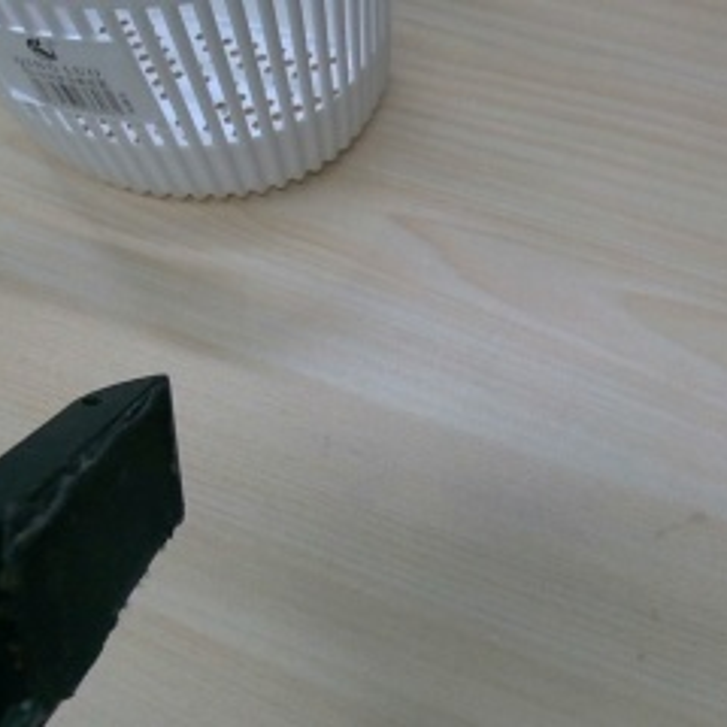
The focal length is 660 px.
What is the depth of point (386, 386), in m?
0.217
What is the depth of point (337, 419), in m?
0.212
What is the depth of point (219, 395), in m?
0.215
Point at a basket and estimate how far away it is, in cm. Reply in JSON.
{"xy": [198, 98], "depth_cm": 20.0}
